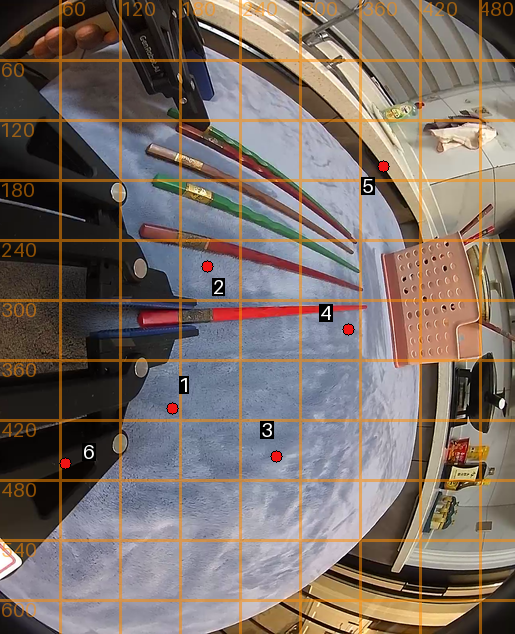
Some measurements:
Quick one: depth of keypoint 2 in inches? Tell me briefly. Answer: Looks like 5.5in.
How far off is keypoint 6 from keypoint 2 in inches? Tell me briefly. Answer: It's about 4.7in.
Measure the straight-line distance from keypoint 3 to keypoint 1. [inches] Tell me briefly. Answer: It comes to 3.3in.
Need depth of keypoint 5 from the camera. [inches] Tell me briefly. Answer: Roughly 17.8in.
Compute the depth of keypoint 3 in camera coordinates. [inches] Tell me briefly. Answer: Somewhere near 5.8in.
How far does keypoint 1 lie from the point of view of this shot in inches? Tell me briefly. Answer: Maybe 4.4in.
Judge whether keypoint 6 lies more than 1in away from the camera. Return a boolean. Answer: true
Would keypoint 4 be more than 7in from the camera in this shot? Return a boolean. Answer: true
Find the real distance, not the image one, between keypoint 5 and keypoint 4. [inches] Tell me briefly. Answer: About 19.8in apart.
